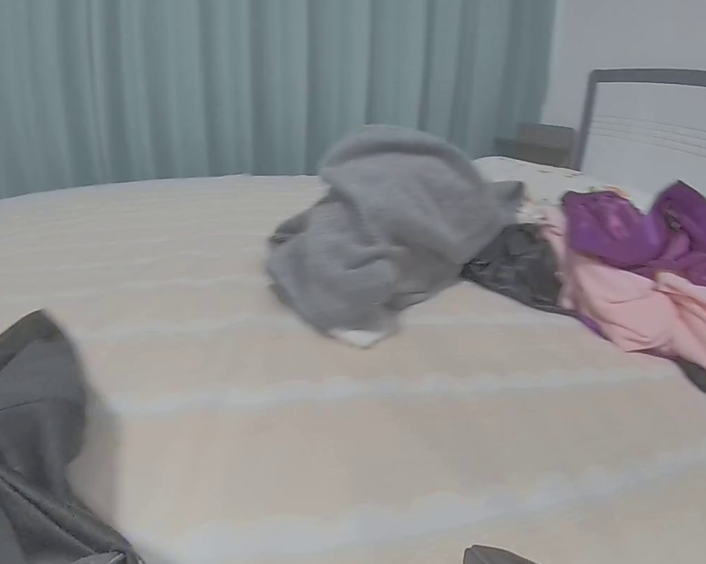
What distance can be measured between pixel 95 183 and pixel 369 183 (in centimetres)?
146.6

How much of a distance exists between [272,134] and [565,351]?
4.282 ft

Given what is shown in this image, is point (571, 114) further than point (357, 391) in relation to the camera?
Yes

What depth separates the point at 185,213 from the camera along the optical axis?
545 mm

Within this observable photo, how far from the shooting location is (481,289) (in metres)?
0.342

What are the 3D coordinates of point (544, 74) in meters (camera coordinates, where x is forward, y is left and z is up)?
(1.376, -0.767, 0.847)

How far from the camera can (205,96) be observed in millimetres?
1243

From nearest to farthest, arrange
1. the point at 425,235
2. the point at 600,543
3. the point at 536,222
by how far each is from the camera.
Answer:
the point at 600,543
the point at 425,235
the point at 536,222

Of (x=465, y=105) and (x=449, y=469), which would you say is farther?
(x=465, y=105)

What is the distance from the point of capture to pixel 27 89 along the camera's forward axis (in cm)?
107.6

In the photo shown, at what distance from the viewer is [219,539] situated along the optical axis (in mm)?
95

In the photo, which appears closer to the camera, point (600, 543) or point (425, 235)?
point (600, 543)

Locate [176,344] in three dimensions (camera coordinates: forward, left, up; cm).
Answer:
(20.0, 10.4, -3.4)

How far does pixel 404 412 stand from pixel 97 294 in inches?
10.00

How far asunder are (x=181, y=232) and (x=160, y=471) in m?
0.374

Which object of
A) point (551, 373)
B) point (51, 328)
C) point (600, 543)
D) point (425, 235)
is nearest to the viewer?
point (600, 543)

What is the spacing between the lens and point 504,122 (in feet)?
4.872

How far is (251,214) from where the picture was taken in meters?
0.538

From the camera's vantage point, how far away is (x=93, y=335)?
0.202 meters

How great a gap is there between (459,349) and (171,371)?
0.576ft

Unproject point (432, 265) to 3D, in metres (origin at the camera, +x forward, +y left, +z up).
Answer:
(0.306, -0.064, 0.014)

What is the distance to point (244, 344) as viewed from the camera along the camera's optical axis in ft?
0.684

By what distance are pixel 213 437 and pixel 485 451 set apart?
0.400 feet
